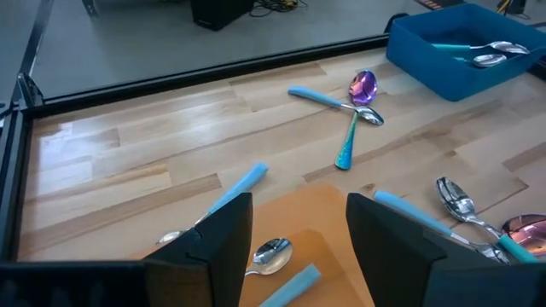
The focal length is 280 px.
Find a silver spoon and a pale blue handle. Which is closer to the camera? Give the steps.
Silver spoon: pixel (274, 252), depth ≈ 26.5 cm
Pale blue handle: pixel (299, 90), depth ≈ 44.4 cm
Compare the depths: 26.5 < 44.4
Closer to the camera: silver spoon
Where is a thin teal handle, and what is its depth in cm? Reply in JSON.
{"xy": [514, 250], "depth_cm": 28.3}
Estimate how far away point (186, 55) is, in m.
2.11
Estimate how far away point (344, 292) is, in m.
0.26
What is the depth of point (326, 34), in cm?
242.8
